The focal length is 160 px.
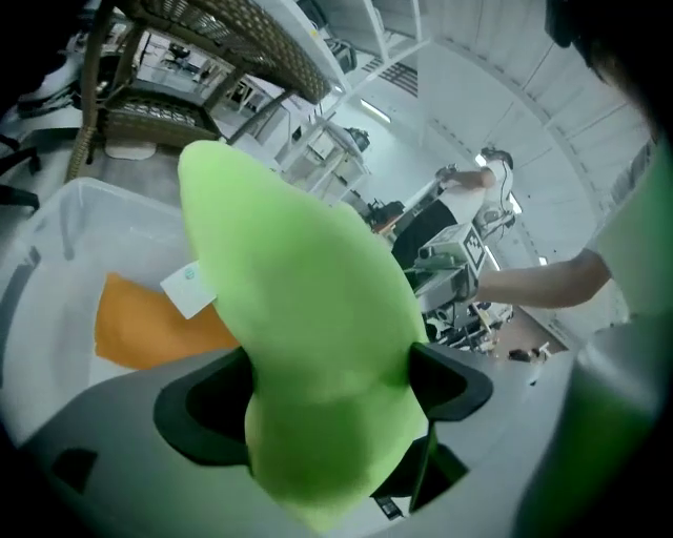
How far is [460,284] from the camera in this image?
174 mm

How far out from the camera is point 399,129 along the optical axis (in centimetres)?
352.2

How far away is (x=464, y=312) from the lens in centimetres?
20.3

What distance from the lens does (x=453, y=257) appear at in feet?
0.65

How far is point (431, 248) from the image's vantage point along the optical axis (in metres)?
0.24

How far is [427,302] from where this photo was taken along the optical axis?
0.525ft

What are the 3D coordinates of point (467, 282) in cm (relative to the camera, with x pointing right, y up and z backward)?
(18.3, -1.7, -17.8)

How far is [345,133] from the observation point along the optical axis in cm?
84.9

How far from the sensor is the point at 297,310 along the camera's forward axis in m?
0.08

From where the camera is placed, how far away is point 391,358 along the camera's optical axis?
0.293ft

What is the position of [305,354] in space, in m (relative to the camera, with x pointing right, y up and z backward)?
(-0.014, -0.044, -0.076)
